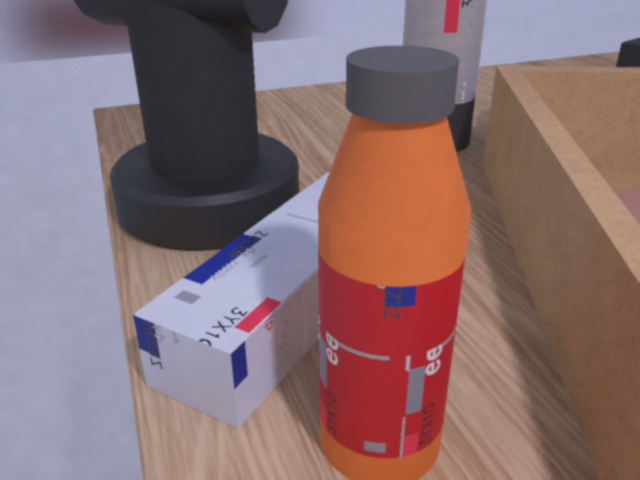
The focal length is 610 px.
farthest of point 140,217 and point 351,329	Point 140,217
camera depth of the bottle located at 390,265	16.9 cm
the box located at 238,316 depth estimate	23.7 cm
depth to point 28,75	385.8 cm
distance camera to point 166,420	24.3 cm
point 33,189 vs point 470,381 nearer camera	Point 470,381
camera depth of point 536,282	30.6 cm
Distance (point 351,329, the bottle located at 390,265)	2.8 cm
